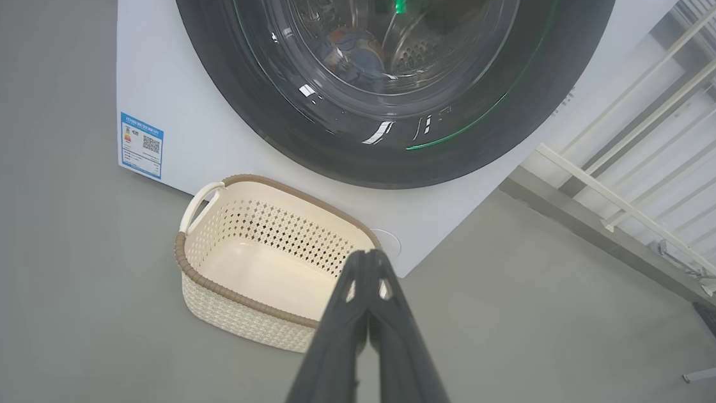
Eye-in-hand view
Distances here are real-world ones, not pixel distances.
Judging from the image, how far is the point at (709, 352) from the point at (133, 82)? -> 227.8 cm.
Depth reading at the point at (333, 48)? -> 42.6 cm.
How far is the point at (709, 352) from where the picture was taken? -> 126.3 cm.
